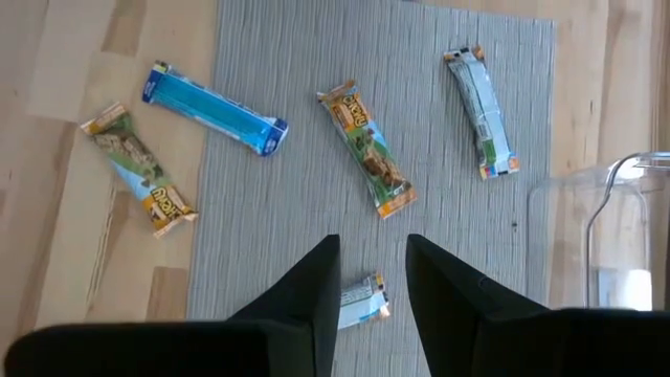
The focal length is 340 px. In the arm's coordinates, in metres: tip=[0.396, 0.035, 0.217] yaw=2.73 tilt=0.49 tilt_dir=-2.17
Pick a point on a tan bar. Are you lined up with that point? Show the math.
Tan bar: at (367, 150)
Spot straight below the gripper: (329, 235)
Offset right in the picture ~ 0.035 m
Offset up in the picture ~ 0.082 m
Picture right, in the arm's axes = (cos(yaw), sin(yaw)) = (cos(2.73), sin(2.73)) = (-0.916, 0.400)
Picture up, in the arm's axes = (-sin(yaw), cos(yaw)) = (-0.400, -0.916)
Move = offset right * picture right + offset up * picture up = 0.035 * (-0.916, 0.400) + 0.082 * (-0.400, -0.916) = (-0.065, -0.061) m
Target = tip + move = (0.396, 0.035) + (-0.065, -0.061) = (0.331, -0.026) m
Distance to move = sqrt((-0.065)**2 + (-0.061)**2) = 0.089 m
Lined up (within 0.02 m)? 0.089 >= 0.02, so no
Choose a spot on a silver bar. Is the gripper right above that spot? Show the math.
Silver bar: at (360, 300)
Spot straight below the gripper: (329, 235)
Offset right in the picture ~ 0.030 m
Offset up in the picture ~ -0.060 m
Picture right, in the arm's axes = (cos(yaw), sin(yaw)) = (cos(2.73), sin(2.73)) = (-0.916, 0.400)
Picture up, in the arm's axes = (-sin(yaw), cos(yaw)) = (-0.400, -0.916)
Move = offset right * picture right + offset up * picture up = 0.030 * (-0.916, 0.400) + (-0.060) * (-0.400, -0.916) = (-0.003, 0.067) m
Target = tip + move = (0.396, 0.035) + (-0.003, 0.067) = (0.393, 0.102) m
Distance to move = sqrt((-0.003)**2 + 0.067**2) = 0.067 m
Lined up (within 0.02 m)? 0.067 >= 0.02, so no
